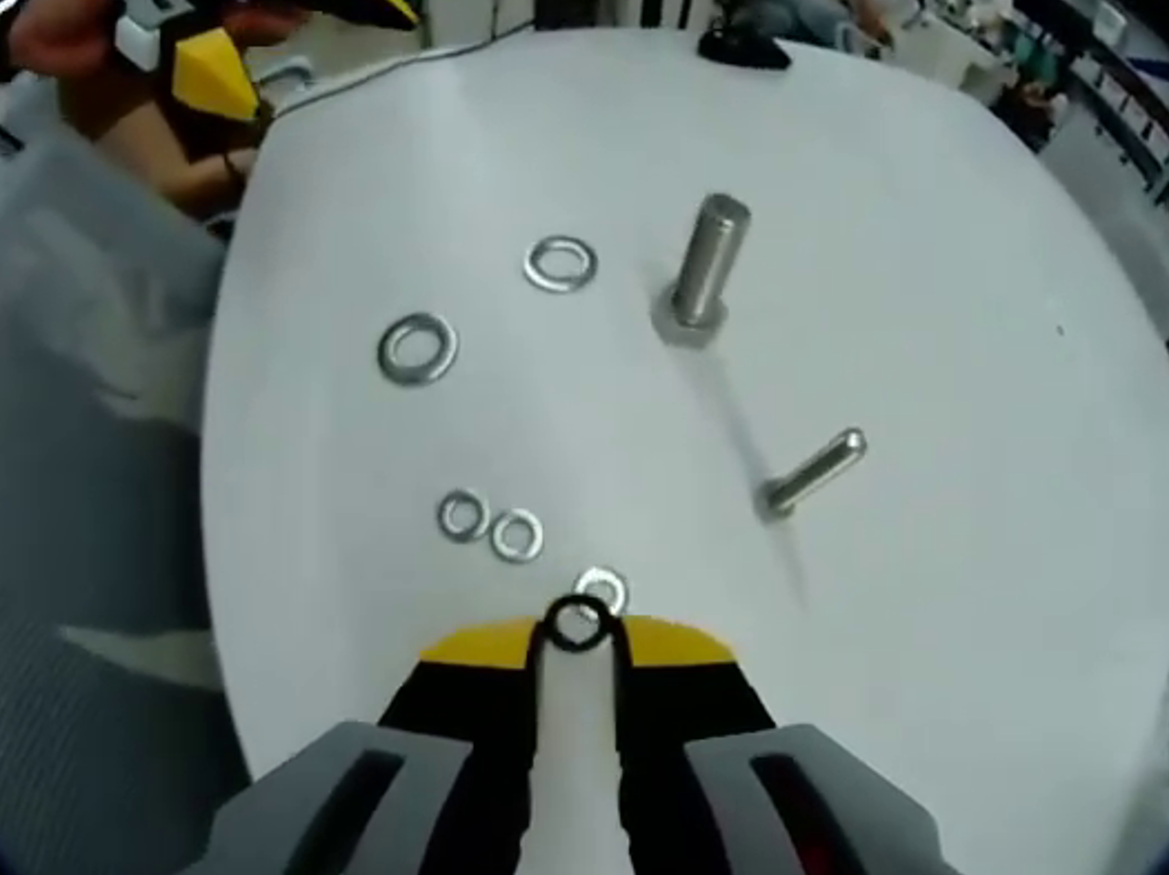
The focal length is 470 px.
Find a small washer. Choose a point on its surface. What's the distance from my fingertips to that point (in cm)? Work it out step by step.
Where the fingertips would meet: at (575, 628), depth: about 12.5 cm
Small washer: at (556, 245), depth: about 22.6 cm
Forward = object depth - fingertip depth = 22.6 - 12.5 = 10.1 cm
Right of the fingertips: about -0.6 cm
Down from the fingertips: about -14.6 cm
Distance = sqrt(forward^2 + right^2 + down^2) = sqrt(10.1^2 + (-0.6)^2 + (-14.6)^2) = 17.8 cm
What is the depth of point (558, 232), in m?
0.231
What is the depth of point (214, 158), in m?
0.393
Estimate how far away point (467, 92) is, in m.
0.310
